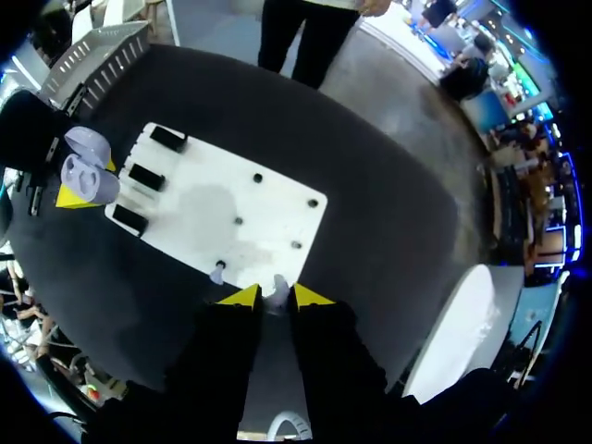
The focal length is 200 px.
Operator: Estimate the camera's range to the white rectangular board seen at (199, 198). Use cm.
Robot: 23.2 centimeters
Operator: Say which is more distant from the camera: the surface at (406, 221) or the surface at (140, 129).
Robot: The surface at (406, 221)
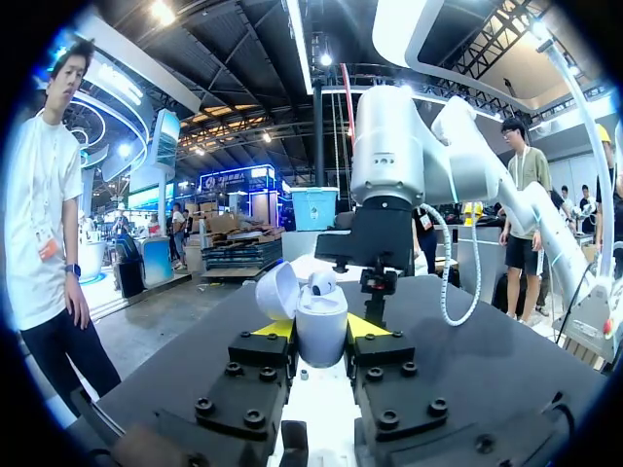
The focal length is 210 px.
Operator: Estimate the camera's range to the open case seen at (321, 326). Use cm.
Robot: 8.9 centimeters
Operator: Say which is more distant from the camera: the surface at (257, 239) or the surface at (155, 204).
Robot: The surface at (155, 204)
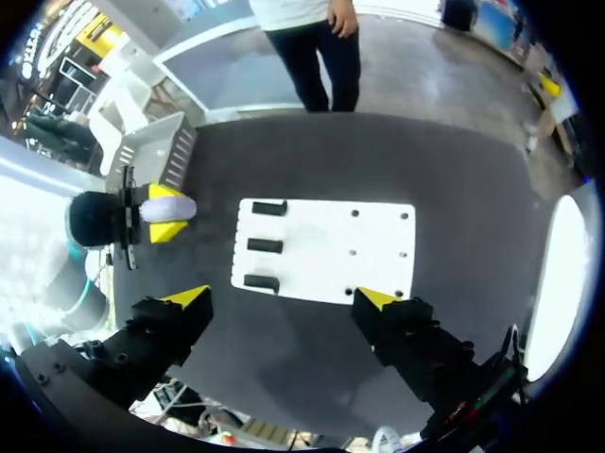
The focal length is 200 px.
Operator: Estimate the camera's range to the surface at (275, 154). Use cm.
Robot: 35.5 centimeters
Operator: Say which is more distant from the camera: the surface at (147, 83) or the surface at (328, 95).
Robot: The surface at (147, 83)
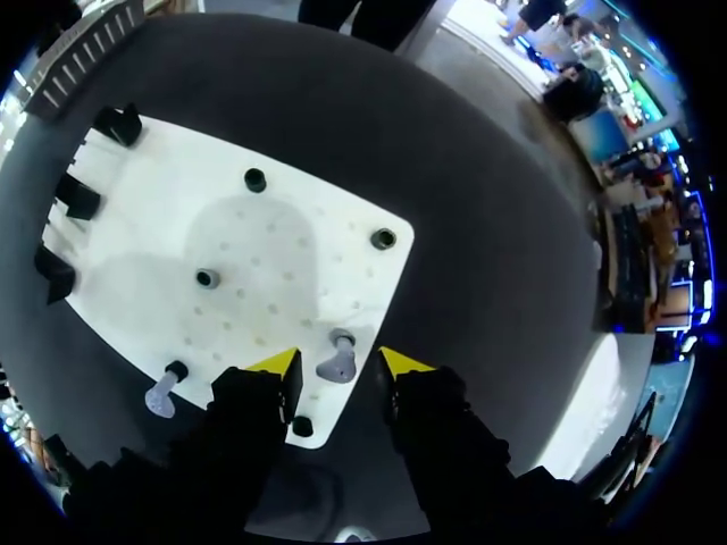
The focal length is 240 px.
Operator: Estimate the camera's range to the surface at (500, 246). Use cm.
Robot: 16.6 centimeters
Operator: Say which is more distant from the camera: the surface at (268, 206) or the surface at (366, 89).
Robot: The surface at (366, 89)
